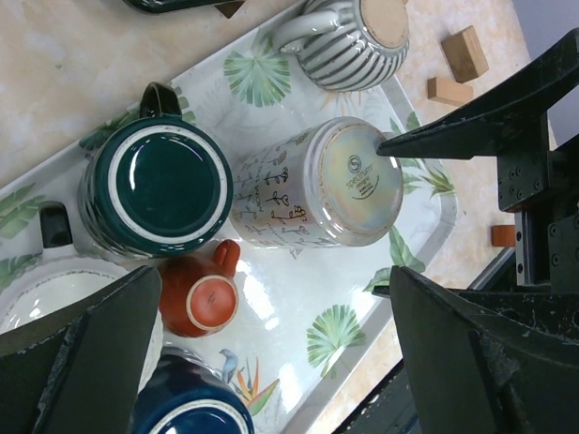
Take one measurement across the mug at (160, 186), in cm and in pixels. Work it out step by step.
Physical span ~ 7.9 cm
Edges: (104, 143), (216, 230)
Span in pixels = sqrt((216 - 104)**2 + (230 - 143)**2) = 142 px
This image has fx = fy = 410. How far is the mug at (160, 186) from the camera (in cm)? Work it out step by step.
Depth = focal length * physical span / span in pixels = 410 * 7.9 / 142 = 22.8 cm
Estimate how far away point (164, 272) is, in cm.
29.7
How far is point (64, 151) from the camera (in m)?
0.274
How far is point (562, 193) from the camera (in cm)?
21.8
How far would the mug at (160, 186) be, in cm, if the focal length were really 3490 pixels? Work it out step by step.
Depth = focal length * physical span / span in pixels = 3490 * 7.9 / 142 = 194.2 cm
